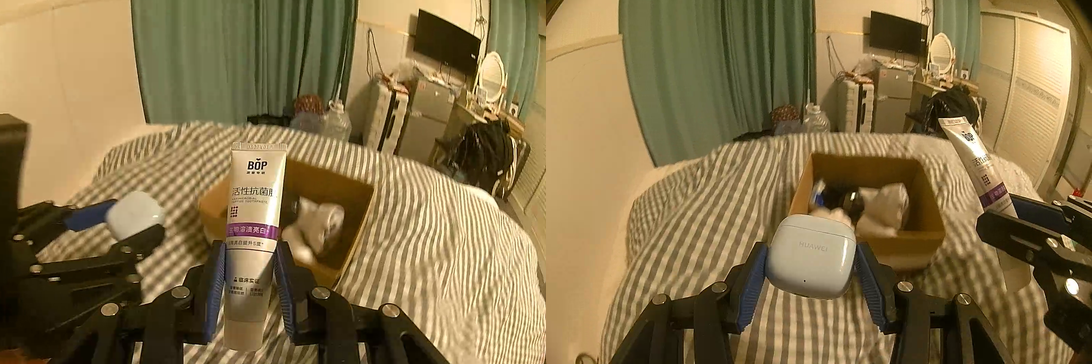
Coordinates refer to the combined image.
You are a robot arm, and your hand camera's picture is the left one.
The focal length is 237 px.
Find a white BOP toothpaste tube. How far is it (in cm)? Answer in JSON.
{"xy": [256, 220], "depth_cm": 11.7}
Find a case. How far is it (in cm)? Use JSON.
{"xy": [134, 215], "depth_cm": 17.3}
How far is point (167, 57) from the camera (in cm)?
98.2
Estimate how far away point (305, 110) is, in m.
2.143
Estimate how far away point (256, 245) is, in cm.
11.5
